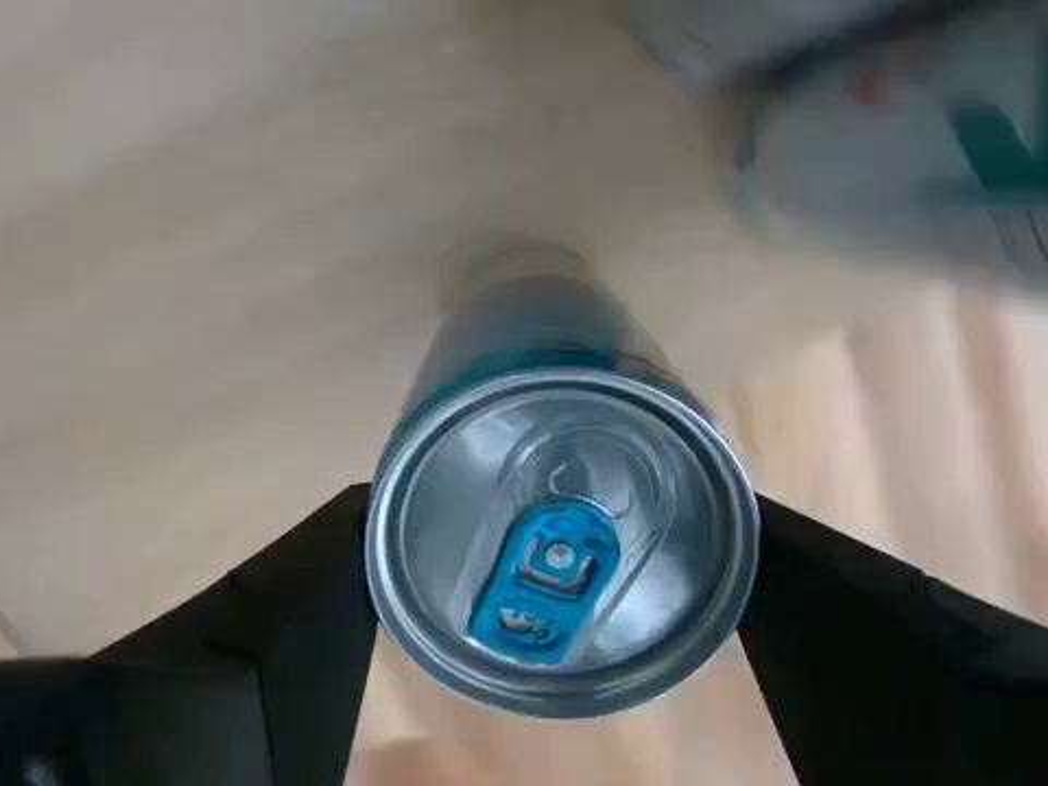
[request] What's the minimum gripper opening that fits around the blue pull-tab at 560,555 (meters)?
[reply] about 0.014 meters
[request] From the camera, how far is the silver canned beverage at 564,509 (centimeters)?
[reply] about 8.7 centimeters
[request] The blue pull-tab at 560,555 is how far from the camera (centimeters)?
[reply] about 9.0 centimeters
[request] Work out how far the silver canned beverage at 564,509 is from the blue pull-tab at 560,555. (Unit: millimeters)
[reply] about 7 millimeters
